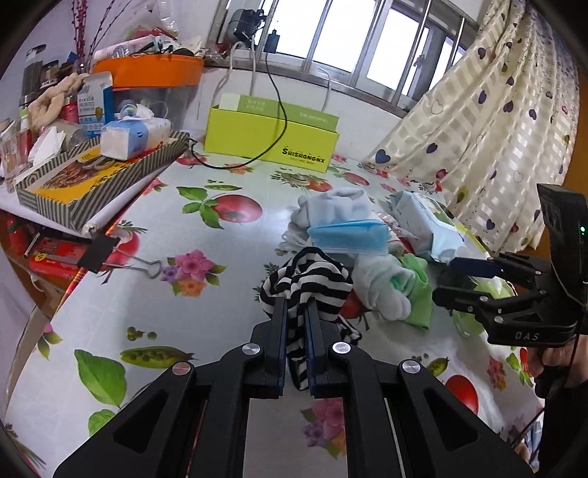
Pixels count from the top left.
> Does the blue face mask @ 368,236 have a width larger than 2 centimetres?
yes
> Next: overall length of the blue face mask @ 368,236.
about 8.2 centimetres
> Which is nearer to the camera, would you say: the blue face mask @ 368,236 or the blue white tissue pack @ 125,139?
the blue face mask
